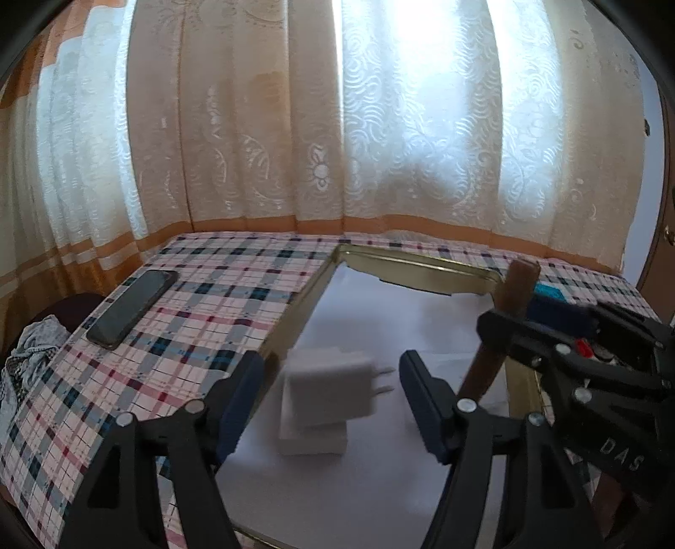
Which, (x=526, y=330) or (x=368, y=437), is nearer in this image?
(x=526, y=330)

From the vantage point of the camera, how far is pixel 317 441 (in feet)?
0.428

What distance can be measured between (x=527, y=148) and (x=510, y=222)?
147 millimetres

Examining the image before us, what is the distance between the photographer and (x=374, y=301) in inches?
10.88

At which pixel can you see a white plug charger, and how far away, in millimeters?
(333, 380), 107 millimeters

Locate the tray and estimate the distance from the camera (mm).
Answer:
(304, 296), 230 mm

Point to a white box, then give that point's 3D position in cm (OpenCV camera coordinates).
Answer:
(312, 439), at (-1.0, 8.6, 13.0)

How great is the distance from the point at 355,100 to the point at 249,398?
0.381 m

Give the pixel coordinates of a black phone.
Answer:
(131, 308)

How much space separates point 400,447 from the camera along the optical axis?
0.481 ft

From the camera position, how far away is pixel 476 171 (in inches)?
13.35

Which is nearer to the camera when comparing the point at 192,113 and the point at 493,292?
the point at 493,292

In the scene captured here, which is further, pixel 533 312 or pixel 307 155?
pixel 307 155

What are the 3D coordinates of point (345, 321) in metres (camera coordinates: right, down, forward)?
(0.015, 0.031, 0.251)

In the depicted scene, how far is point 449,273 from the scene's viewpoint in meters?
0.276

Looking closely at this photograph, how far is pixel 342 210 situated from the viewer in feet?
1.398

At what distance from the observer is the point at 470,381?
12.9cm

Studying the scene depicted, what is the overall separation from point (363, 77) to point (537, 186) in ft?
1.128

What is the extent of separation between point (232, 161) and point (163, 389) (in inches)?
14.82

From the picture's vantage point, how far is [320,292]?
0.883 feet

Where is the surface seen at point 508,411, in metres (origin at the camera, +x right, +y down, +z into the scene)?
(0.138, 0.094, 0.147)
